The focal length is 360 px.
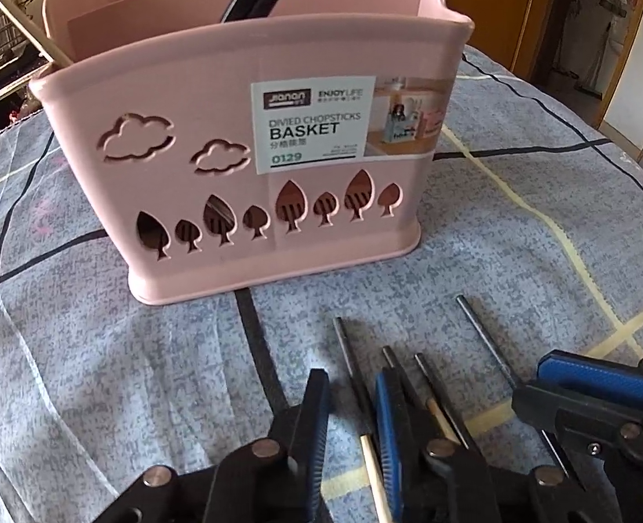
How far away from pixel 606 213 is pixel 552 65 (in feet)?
10.99

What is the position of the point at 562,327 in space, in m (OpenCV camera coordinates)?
(0.112, 0.029, 0.137)

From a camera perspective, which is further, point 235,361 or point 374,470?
point 235,361

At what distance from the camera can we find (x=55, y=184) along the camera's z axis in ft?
0.69

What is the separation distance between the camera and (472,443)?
0.10 meters

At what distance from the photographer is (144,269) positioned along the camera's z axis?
14.0cm

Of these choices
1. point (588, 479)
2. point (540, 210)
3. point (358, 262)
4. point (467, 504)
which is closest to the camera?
point (467, 504)

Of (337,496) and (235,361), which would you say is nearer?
(337,496)

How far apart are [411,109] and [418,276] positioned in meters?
0.07

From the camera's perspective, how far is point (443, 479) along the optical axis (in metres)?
0.07

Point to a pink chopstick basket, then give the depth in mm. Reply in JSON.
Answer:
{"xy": [263, 150], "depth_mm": 113}

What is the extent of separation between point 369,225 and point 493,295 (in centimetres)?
6.6

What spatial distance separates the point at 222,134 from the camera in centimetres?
10.5

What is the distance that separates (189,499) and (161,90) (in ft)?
0.35

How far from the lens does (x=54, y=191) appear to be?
202mm

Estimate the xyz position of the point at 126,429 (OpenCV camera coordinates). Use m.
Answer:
(-0.075, 0.061, 0.109)

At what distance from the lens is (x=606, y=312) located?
0.465ft

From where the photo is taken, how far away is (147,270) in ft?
0.46
